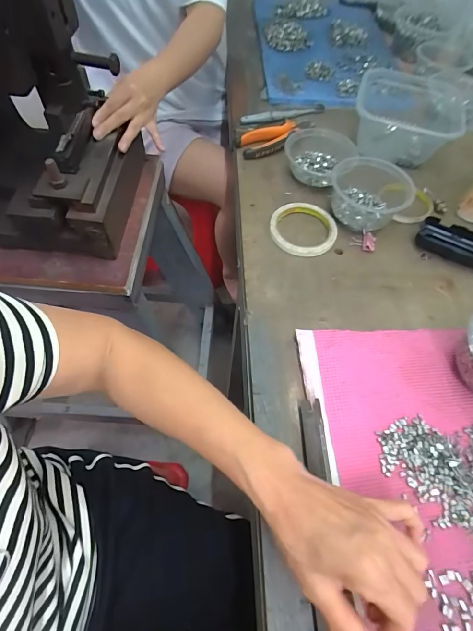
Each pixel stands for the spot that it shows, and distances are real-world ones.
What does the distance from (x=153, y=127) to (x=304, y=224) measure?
0.883 ft

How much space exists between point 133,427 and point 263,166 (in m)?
0.746

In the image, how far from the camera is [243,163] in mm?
591

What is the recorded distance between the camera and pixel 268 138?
602mm

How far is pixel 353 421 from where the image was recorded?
363mm

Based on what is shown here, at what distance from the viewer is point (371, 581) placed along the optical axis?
0.734 feet

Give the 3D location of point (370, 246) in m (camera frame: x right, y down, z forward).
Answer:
(0.191, -0.099, 0.494)

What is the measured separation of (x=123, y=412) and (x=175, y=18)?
869mm

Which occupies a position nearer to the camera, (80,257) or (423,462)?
(423,462)

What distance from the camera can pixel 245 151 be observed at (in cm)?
58.9

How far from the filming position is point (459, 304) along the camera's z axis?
45.7cm

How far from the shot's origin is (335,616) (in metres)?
0.237

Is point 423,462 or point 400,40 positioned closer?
point 423,462

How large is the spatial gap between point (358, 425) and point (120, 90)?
21.45 inches

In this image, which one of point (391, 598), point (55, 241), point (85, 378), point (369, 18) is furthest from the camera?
point (369, 18)

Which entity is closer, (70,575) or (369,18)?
(70,575)

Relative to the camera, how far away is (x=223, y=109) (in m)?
0.894

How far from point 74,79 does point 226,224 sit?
48.2cm

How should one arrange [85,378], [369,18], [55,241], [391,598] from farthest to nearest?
1. [369,18]
2. [55,241]
3. [85,378]
4. [391,598]

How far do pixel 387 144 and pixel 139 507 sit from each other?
0.737 m

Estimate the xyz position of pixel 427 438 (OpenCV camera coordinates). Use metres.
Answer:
(0.196, 0.126, 0.353)

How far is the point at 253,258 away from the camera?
0.478m

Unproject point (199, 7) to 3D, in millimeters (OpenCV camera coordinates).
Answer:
(-65, -536, 602)
